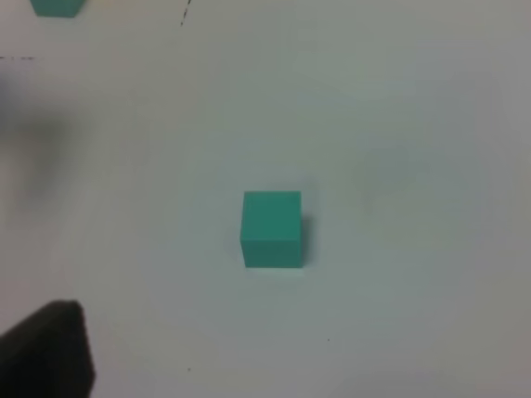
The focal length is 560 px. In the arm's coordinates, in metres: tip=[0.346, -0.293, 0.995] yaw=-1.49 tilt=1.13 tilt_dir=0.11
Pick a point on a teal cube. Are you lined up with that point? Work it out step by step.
Teal cube: pixel (270, 229)
Where the gripper would land if lowered vertically: below the picture
Error right in the picture ≈ -0.023 m
Error up in the picture ≈ 0.166 m
Picture right, in the arm's axes = (cos(yaw), sin(yaw)) = (cos(-1.49), sin(-1.49)) = (0.081, -0.997)
Picture up, in the arm's axes = (-sin(yaw), cos(yaw)) = (0.997, 0.081)
Move = error right × picture right + error up × picture up = -0.023 × (0.081, -0.997) + 0.166 × (0.997, 0.081) = (0.164, 0.036) m
Target = tip + move = (0.346, -0.293) + (0.164, 0.036) = (0.510, -0.257) m
Length of the move = √(0.164² + 0.036²) = 0.168 m
Lined up (within 0.02 m)? 0.168 ≥ 0.02, so no
